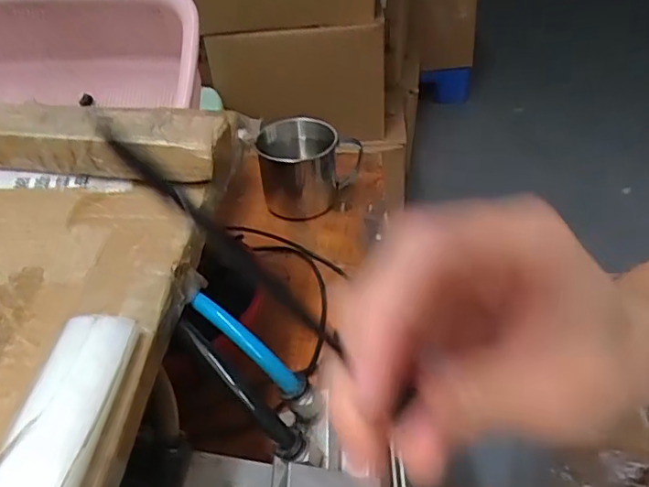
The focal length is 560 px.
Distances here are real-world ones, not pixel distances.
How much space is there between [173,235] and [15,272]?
0.071 metres

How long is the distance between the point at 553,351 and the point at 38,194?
0.267 metres

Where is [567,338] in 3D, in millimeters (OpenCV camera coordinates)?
(65, 25, 150)

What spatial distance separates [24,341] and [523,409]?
185 millimetres

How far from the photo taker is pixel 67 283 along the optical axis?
244mm

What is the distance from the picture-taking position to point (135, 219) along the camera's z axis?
279 millimetres

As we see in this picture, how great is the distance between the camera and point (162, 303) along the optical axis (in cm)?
23.6

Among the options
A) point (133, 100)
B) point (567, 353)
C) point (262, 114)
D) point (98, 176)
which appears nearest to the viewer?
point (567, 353)

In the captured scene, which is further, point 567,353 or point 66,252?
point 66,252

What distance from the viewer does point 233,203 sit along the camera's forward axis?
0.548m

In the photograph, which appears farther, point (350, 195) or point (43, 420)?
point (350, 195)

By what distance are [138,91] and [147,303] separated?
357 millimetres

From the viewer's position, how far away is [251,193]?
54.2cm

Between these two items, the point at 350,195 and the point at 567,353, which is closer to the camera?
the point at 567,353

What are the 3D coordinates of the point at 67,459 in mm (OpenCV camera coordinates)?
(-79, 66, 171)

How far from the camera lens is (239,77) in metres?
1.351

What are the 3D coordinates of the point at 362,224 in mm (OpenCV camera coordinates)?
(34, -17, 510)

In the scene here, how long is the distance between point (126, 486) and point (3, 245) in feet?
0.412

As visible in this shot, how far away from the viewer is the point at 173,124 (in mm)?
308

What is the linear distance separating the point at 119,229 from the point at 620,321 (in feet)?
0.714

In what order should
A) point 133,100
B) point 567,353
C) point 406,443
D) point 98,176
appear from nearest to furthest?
point 406,443 → point 567,353 → point 98,176 → point 133,100

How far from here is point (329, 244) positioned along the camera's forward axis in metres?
0.484

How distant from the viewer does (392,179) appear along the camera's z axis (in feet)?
5.016
